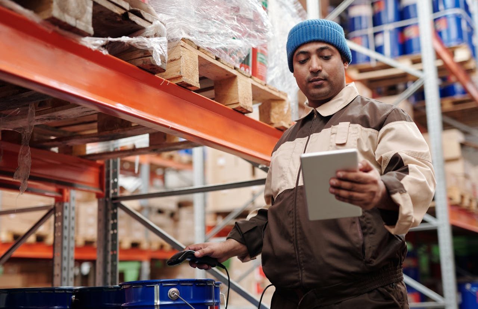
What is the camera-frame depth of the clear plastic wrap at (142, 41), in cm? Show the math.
Edge pixels: (84, 44), (164, 24)
Actual span across the line of sight: about 31.8 cm
Apparent span = sqrt((164 - 84)^2 + (44 - 24)^2) = 82 px
Focal length: about 530 px
Distance = focal length * actual span / apparent span = 530 * 31.8 / 82 = 205.5 cm
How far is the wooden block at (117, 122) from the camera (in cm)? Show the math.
Edge pixels: (97, 123), (132, 123)
Actual span across the line of sight: about 19.1 cm
Apparent span = 132 - 97 = 35 px
Distance = focal length * actual span / apparent span = 530 * 19.1 / 35 = 289.2 cm
